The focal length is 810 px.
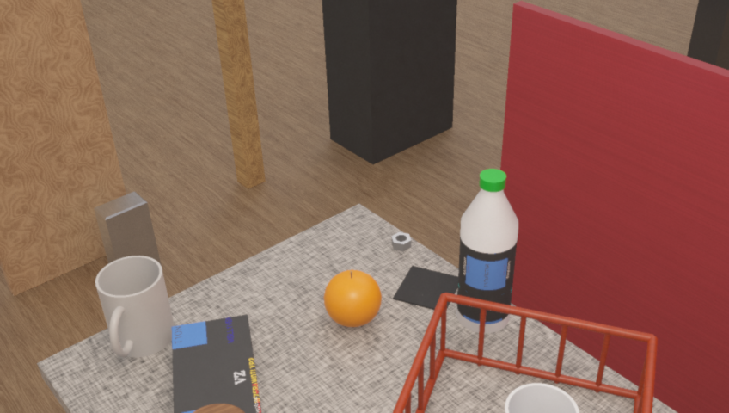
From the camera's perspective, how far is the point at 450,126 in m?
2.829

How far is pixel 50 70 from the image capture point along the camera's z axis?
6.417 ft

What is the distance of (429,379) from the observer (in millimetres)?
941

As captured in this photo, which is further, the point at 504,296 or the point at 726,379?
the point at 726,379

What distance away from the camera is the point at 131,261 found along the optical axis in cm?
101.1

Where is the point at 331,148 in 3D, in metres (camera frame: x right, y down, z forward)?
(-0.113, -0.198, 2.750)

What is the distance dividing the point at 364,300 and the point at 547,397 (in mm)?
267

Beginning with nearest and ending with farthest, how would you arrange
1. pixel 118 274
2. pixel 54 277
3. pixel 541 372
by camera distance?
pixel 541 372 < pixel 118 274 < pixel 54 277

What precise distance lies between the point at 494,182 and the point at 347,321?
25.5cm

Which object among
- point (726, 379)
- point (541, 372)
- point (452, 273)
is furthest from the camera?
point (726, 379)

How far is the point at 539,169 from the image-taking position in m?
1.422

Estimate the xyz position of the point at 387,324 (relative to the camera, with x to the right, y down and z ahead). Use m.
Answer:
(0.029, 0.152, 1.036)

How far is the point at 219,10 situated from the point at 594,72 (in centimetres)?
129.0

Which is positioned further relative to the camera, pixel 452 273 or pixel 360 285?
pixel 452 273

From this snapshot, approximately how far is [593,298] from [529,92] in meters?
0.386

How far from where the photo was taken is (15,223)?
206.7cm

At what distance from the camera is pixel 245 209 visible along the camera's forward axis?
8.084ft

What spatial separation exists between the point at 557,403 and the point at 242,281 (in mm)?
480

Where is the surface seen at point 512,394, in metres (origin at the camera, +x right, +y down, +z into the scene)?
(0.148, 0.188, 0.807)

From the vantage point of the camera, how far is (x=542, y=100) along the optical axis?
4.438 feet

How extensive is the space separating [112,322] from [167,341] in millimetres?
97

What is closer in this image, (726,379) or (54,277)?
(726,379)

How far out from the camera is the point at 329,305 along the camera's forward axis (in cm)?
100.7
